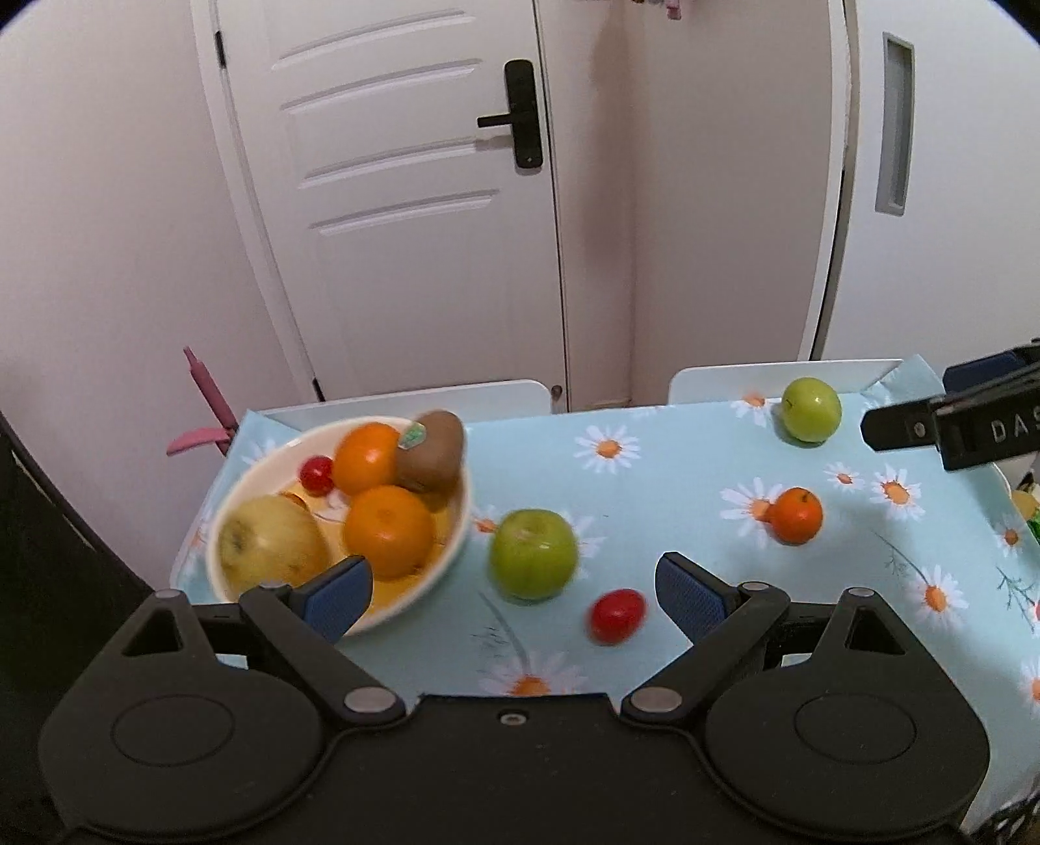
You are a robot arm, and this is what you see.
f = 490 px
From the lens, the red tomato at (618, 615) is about 24.9 cm away.
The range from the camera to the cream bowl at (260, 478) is 35.9 cm.
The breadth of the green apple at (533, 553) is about 5.2 cm.
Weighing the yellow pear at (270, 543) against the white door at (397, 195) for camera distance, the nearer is the yellow pear.
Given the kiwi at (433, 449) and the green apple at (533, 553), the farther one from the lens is the kiwi.
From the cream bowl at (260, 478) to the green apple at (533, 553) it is 24.0 cm.
